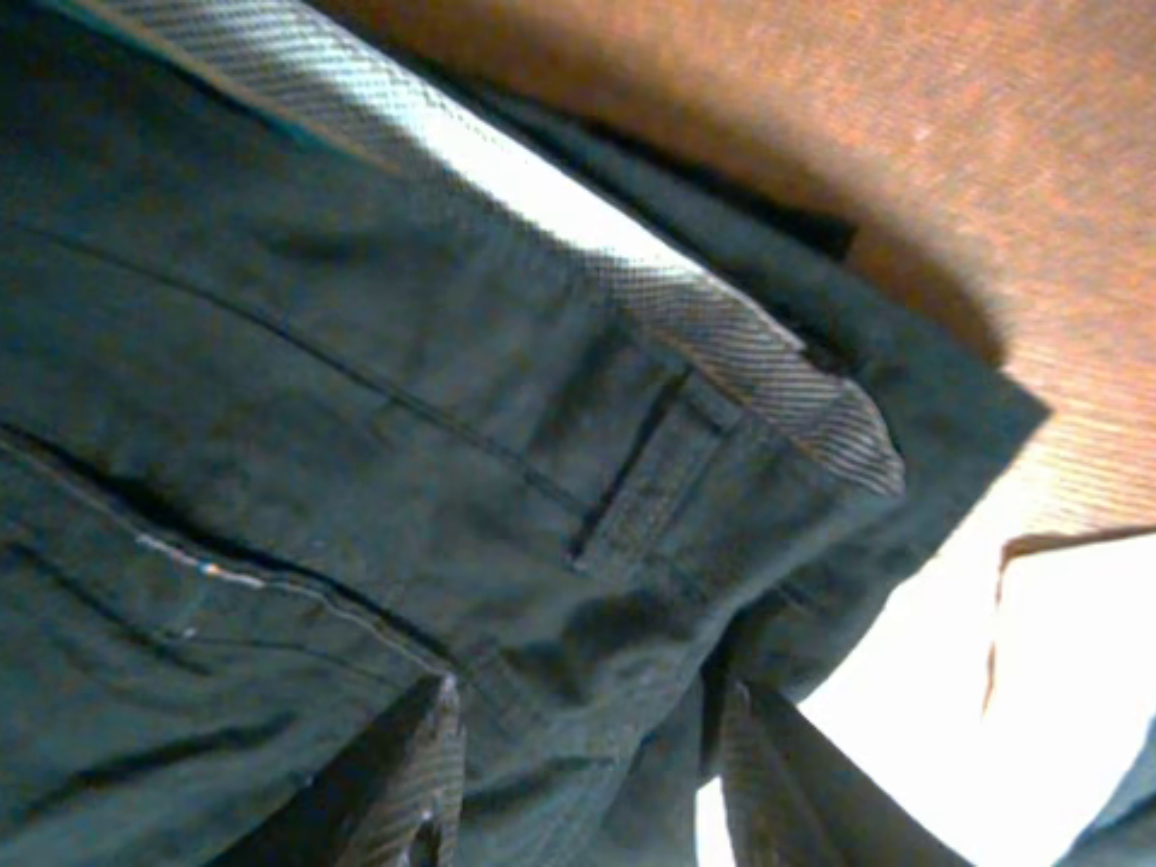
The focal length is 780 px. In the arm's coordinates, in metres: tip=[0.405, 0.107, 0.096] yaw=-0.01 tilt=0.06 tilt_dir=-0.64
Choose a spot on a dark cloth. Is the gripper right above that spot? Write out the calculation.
Dark cloth: pixel (256, 413)
Where the gripper would land: (572, 389)
Gap right in the image ≈ -0.076 m
Gap up in the image ≈ -0.007 m
Image right, in the arm's axes = (cos(yaw), sin(yaw)) = (cos(-0.01), sin(-0.01)) = (1.000, -0.010)
Image up, in the arm's axes = (-sin(yaw), cos(yaw)) = (0.010, 1.000)
Move = gap right · image right + gap up · image up = -0.076 · (1.000, -0.010) + (-0.007) · (0.010, 1.000) = (-0.076, -0.006) m
New position = tip + move = (0.405, 0.107) + (-0.076, -0.006) = (0.329, 0.101) m
Distance to move = √((-0.076)² + (-0.006)²) = 0.076 m
Lined up (within 0.02 m)? 0.076 ≥ 0.02, so no
